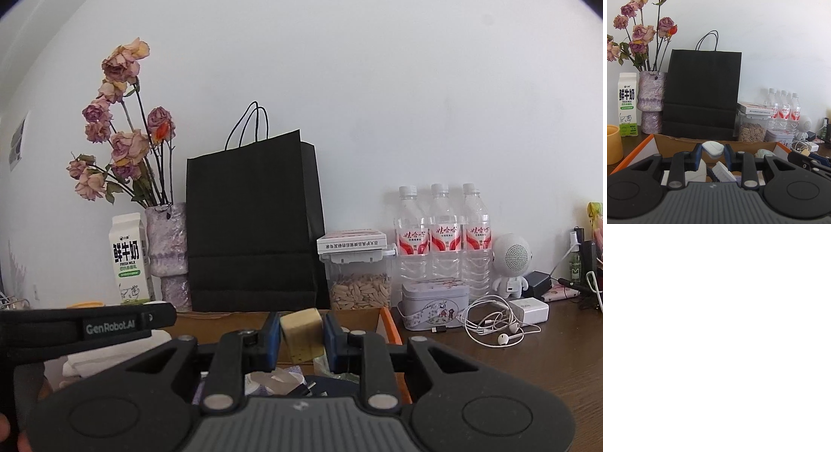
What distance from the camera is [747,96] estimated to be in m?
0.541

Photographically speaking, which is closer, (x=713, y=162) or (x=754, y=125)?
(x=713, y=162)

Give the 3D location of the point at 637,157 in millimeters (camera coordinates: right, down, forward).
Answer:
(-145, 80, 185)

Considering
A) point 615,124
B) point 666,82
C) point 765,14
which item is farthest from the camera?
point 615,124

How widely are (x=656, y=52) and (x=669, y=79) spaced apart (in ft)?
0.359

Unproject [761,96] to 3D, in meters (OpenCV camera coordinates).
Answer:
(0.188, -0.070, 0.542)

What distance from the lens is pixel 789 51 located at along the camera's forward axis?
1.689ft

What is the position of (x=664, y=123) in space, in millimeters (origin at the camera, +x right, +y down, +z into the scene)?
(-197, 42, 436)

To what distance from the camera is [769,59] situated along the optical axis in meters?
0.519

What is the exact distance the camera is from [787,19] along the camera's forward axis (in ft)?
1.596

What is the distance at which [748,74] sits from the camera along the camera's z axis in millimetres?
527

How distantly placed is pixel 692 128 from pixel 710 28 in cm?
44.2

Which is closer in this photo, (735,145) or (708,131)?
(735,145)

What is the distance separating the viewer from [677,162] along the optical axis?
79mm

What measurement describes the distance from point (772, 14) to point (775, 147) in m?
0.641

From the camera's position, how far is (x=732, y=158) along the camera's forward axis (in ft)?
0.324

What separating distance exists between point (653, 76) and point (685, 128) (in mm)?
218

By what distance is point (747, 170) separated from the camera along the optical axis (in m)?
0.073

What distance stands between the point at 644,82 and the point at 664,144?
0.252 m

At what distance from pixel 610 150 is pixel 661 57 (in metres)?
0.430

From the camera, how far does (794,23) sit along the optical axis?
489mm

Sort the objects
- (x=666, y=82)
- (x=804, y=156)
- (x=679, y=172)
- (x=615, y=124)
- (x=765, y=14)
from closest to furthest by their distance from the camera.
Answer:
(x=679, y=172) < (x=804, y=156) < (x=666, y=82) < (x=765, y=14) < (x=615, y=124)

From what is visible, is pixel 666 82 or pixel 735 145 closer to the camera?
pixel 735 145
